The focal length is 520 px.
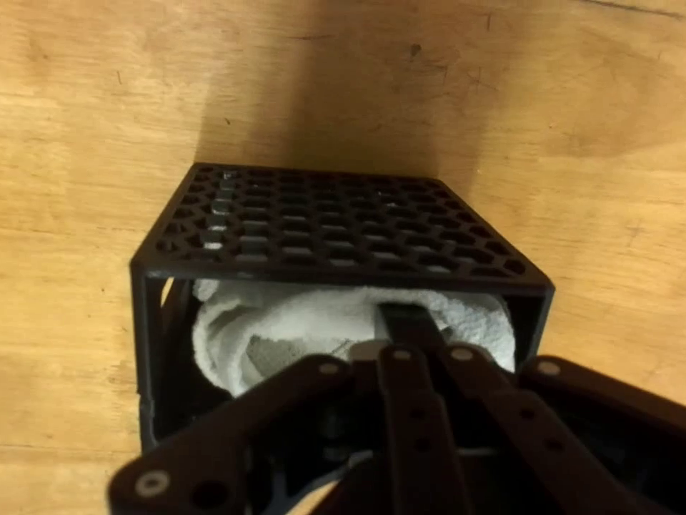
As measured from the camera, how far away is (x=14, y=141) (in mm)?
261

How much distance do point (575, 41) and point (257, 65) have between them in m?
0.16

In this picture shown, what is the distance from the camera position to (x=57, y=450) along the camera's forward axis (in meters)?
0.34

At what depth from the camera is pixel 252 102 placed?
10.54 inches

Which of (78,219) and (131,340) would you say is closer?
(78,219)

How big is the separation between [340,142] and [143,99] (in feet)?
0.34

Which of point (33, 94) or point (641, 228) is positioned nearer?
point (33, 94)

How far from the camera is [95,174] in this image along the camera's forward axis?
27.2cm

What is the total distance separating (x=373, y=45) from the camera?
0.26m

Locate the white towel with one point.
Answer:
(311, 315)

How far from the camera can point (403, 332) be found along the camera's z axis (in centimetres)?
14.4

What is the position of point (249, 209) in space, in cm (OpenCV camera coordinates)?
(-3.8, -2.0, 21.2)

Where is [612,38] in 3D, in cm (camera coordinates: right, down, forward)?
(13.5, -11.1, 27.7)

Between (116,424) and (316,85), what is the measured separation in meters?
0.25

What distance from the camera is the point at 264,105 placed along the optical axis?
269mm

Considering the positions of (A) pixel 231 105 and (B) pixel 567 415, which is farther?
(A) pixel 231 105

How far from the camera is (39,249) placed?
28.5 cm

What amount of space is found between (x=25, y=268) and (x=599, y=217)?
333 mm
